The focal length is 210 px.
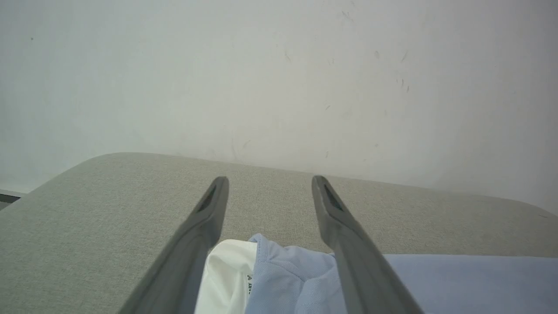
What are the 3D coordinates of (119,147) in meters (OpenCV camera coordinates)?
(-0.486, -0.011, 0.649)

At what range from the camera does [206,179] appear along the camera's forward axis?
39.0 cm

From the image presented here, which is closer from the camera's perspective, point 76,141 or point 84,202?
point 84,202

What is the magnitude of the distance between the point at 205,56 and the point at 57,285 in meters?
0.48

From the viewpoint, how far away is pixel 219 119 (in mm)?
590

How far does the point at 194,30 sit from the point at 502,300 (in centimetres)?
68.2

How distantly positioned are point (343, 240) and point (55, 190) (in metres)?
0.45

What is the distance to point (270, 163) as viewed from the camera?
0.64 m

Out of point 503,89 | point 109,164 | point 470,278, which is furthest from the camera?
point 503,89

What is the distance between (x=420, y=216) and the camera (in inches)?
13.30

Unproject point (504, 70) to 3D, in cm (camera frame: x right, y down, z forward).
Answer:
(54.1, -19.3, 48.2)

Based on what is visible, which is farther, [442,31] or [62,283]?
[442,31]

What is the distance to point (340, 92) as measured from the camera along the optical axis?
0.53m

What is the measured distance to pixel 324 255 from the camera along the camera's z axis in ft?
0.80

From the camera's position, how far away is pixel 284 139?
1.970 ft

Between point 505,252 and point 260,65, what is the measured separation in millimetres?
552

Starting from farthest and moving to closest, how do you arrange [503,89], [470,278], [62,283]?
[503,89] > [470,278] > [62,283]

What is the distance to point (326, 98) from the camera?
542mm

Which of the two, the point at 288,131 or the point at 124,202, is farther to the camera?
the point at 288,131

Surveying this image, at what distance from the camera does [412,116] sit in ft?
1.79

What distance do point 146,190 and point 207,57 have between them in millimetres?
341

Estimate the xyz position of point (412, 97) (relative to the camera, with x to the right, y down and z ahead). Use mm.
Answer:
(333, -134, 525)
